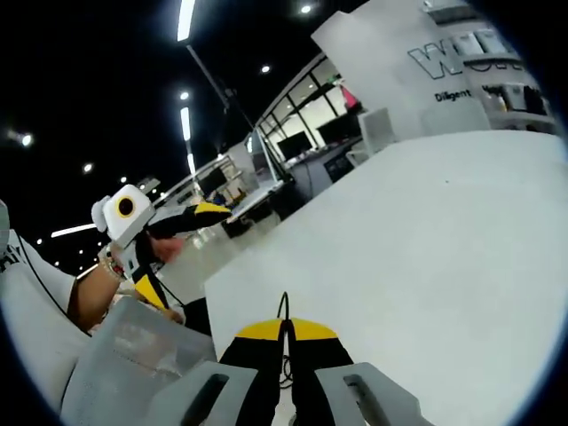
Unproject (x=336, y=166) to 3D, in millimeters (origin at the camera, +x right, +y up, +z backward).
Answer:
(601, 712, -2103)

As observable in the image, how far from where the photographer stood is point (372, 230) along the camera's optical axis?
0.346 meters

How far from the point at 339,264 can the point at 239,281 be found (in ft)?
0.850

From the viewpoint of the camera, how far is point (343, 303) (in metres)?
0.237

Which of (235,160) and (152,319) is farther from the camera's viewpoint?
(235,160)

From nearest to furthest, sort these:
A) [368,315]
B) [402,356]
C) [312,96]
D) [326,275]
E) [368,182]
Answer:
1. [402,356]
2. [368,315]
3. [326,275]
4. [368,182]
5. [312,96]

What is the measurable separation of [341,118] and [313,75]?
41.47 inches

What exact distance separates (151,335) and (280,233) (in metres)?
0.456

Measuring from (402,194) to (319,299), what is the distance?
0.323m

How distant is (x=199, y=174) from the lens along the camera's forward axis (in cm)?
477.3

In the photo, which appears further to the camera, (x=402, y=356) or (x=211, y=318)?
(x=211, y=318)

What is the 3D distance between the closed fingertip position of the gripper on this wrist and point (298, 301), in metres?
0.172

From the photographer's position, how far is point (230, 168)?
4733mm

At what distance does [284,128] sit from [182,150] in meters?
2.588

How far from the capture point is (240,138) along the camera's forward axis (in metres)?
4.670

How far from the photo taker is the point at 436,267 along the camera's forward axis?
0.611 ft

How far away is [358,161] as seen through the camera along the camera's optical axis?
1.620 m

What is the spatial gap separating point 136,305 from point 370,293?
370 mm

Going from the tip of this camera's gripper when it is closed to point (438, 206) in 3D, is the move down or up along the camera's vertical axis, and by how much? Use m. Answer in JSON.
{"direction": "up", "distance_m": 0.100}

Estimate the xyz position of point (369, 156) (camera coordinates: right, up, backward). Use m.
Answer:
(0.744, 0.622, -1.480)

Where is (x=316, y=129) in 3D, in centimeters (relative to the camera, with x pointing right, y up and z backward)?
(62.8, 203.6, -352.9)

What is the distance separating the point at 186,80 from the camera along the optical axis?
71.60 inches

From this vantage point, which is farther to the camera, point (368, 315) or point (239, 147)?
point (239, 147)

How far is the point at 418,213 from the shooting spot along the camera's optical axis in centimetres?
30.0

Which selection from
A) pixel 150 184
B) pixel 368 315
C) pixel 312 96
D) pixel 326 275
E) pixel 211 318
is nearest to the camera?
pixel 368 315

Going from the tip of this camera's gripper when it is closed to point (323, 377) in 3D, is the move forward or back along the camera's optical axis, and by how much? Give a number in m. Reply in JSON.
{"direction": "back", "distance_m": 0.080}

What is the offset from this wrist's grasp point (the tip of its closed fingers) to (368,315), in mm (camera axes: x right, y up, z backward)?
(97, -48, -70)
